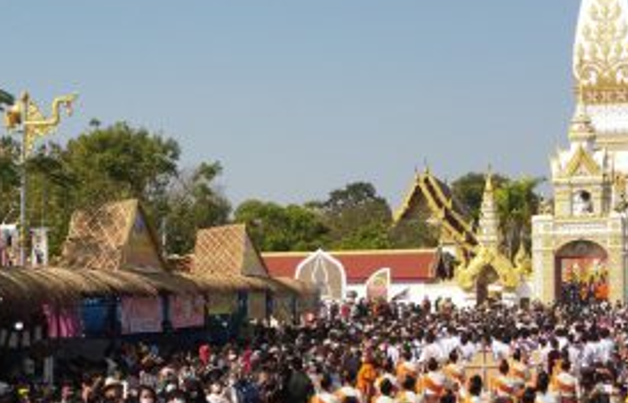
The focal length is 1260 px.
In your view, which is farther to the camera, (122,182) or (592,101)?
(592,101)

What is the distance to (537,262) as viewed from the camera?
56.1m

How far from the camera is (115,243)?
77.4 feet

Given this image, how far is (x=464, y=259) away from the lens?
58288mm

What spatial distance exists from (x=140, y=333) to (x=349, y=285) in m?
27.3

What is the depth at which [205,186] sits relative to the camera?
49534mm

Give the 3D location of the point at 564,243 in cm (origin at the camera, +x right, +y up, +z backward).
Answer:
(1099, -190, -5623)

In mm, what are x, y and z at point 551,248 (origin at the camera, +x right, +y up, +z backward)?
(10405, -2101, -56275)

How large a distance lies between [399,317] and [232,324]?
10951 mm

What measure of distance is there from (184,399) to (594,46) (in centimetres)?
6161

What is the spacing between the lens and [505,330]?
27594mm

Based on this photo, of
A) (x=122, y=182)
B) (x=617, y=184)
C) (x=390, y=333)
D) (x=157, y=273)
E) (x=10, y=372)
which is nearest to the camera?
(x=10, y=372)

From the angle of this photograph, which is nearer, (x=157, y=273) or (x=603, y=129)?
(x=157, y=273)

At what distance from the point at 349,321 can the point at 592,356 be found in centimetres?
1671

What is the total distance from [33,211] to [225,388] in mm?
24352

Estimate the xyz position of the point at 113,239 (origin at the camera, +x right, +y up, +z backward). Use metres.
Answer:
(-3.78, -0.71, -23.70)

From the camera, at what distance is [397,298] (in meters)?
50.9

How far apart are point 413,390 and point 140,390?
4.06m

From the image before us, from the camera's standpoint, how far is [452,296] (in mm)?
52318

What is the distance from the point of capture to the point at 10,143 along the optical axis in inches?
1388

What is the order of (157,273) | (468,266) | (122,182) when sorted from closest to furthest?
(157,273) < (122,182) < (468,266)

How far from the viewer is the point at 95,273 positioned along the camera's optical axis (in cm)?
2133

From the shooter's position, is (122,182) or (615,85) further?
(615,85)
